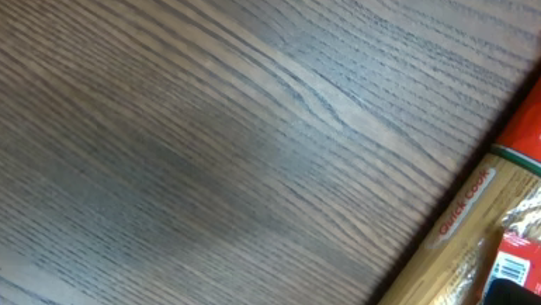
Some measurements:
### the depth at the spot at pixel (413, 255)?
The camera depth at the spot at pixel (413, 255) is 25.6 centimetres.

### the depth at the spot at pixel (48, 262)?
The camera depth at the spot at pixel (48, 262) is 23.3 centimetres.

### the depth at the spot at pixel (311, 180)?
The camera depth at the spot at pixel (311, 180) is 24.2 centimetres.

### the depth at the spot at pixel (165, 266)?
The camera depth at the spot at pixel (165, 266) is 24.1 centimetres.

### the depth at the spot at pixel (89, 66)?
The camera depth at the spot at pixel (89, 66) is 21.8 centimetres.

### the depth at the spot at pixel (519, 41)?
The camera depth at the spot at pixel (519, 41) is 24.2 centimetres.

### How far away does the spot at pixel (346, 182) sit from the point where this was shot?
From the viewpoint of this photo, the spot at pixel (346, 182) is 24.5 centimetres away.

